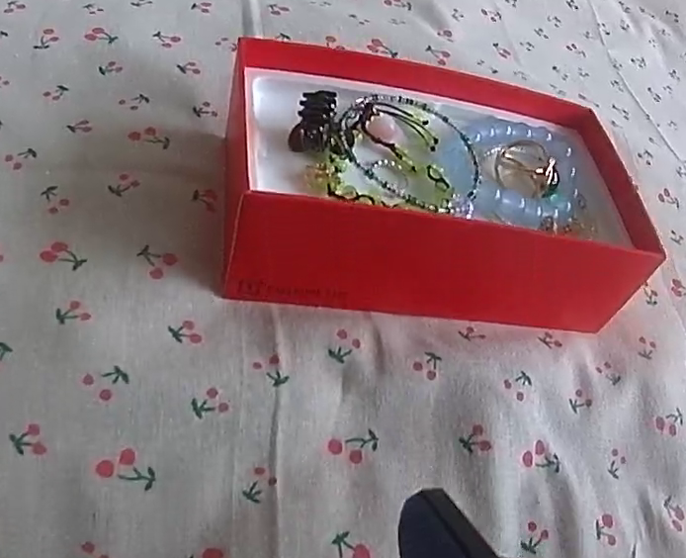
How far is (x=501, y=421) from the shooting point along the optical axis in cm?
22.6

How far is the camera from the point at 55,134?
246mm

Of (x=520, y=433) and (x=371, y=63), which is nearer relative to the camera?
(x=520, y=433)

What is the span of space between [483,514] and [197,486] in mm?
103

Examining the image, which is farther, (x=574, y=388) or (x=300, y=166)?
(x=574, y=388)

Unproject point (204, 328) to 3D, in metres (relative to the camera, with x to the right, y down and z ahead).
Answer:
(-0.049, 0.018, 0.212)

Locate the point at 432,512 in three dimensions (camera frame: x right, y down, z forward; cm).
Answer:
(1.8, 4.1, 10.5)

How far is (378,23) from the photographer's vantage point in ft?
1.157

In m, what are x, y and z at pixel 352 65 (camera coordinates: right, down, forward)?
(0.008, -0.091, 0.253)

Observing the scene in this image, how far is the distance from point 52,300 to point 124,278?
2.7 centimetres

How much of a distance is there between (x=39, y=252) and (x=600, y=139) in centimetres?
25.9

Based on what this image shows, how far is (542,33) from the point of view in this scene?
0.430 metres

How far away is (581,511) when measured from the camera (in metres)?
0.214

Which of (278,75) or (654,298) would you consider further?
(654,298)

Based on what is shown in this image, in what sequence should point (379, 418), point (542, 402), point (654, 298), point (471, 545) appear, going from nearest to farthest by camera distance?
point (471, 545) → point (379, 418) → point (542, 402) → point (654, 298)

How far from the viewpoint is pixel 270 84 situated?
0.800 ft

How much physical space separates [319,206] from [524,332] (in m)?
0.117

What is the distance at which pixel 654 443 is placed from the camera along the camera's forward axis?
24.0 centimetres

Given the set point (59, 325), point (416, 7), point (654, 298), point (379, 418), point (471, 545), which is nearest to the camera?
point (471, 545)

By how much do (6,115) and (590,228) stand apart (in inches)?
10.78

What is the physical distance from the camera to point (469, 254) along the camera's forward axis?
0.217 meters

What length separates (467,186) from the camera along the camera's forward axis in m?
0.239

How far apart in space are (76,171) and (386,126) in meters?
0.131
